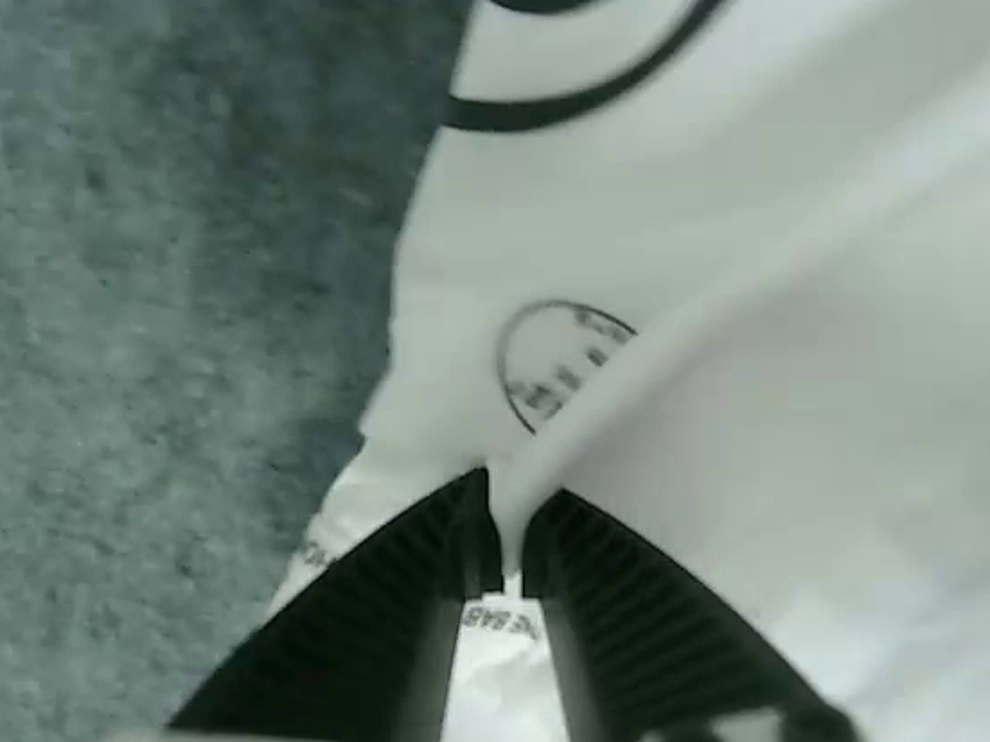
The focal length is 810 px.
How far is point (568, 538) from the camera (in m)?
0.125
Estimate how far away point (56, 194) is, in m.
0.149
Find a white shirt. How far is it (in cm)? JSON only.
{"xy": [845, 279], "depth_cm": 14.0}
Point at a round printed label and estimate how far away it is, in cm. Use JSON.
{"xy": [559, 362], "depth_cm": 14.7}
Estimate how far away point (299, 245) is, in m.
0.146
